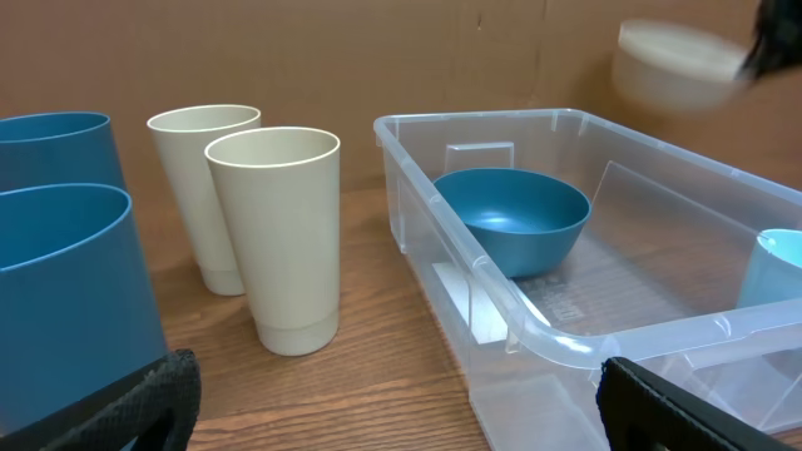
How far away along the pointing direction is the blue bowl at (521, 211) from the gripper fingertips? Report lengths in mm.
382 millimeters
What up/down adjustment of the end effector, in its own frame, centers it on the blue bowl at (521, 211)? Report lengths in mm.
128 millimeters down
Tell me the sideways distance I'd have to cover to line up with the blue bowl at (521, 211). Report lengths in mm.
145 millimeters right
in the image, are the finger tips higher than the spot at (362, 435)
yes
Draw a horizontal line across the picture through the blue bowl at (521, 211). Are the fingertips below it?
yes
